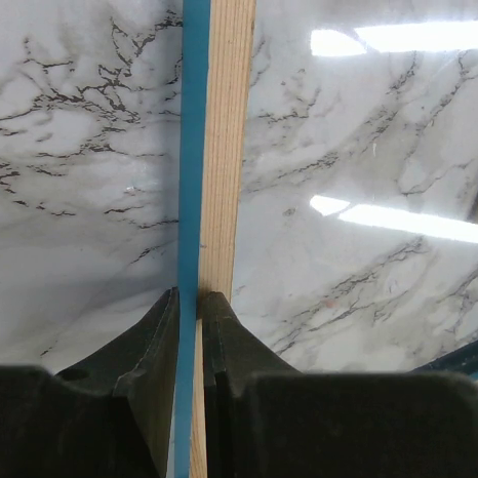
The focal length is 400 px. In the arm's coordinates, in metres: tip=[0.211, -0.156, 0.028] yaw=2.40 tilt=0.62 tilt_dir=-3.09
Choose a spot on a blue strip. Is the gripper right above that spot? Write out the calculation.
Blue strip: pixel (191, 240)
Where the gripper would land: (180, 286)
Offset right in the picture ≈ 0.004 m
Offset up in the picture ≈ 0.020 m
Picture right, in the arm's axes = (cos(yaw), sin(yaw)) = (cos(2.40), sin(2.40)) = (-0.737, 0.675)
Picture up, in the arm's axes = (-sin(yaw), cos(yaw)) = (-0.675, -0.737)
Move = offset right × picture right + offset up × picture up = 0.004 × (-0.737, 0.675) + 0.020 × (-0.675, -0.737) = (-0.016, -0.012) m
New position = tip + move = (0.211, -0.156) + (-0.016, -0.012) = (0.195, -0.168) m
Length of the move = √((-0.016)² + (-0.012)²) = 0.02000 m
Lined up (within 0.02 m)? 0.02000 ≥ 0.02, so no
